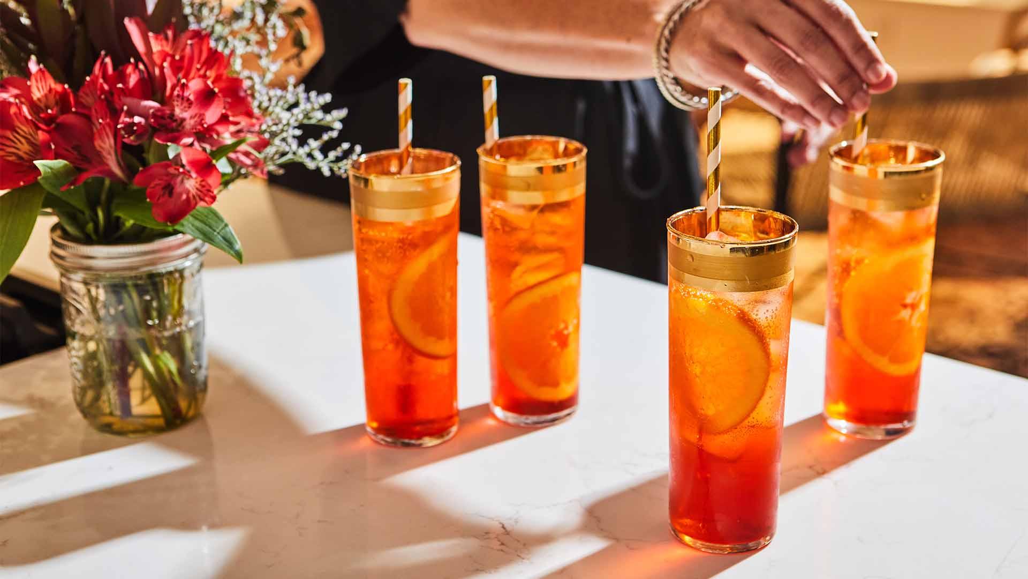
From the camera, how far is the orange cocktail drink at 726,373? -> 75.1 cm
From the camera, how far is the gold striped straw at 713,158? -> 75.5 cm
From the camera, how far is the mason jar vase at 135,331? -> 89.1 cm
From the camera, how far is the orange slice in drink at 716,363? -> 75.0 cm
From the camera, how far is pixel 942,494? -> 82.0 cm
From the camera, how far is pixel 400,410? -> 88.1 cm
